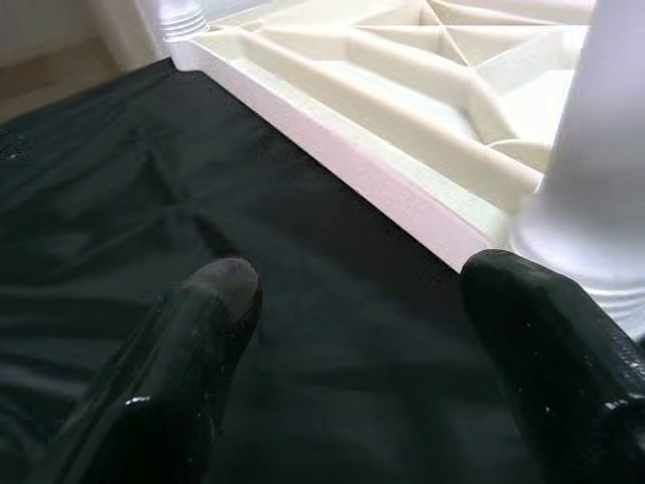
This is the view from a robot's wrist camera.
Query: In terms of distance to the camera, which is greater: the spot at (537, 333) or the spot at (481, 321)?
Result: The spot at (481, 321) is deeper.
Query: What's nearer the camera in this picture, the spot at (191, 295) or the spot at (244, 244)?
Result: The spot at (191, 295) is the nearer one.
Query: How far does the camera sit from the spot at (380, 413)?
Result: The camera is 153mm from the spot at (380, 413).
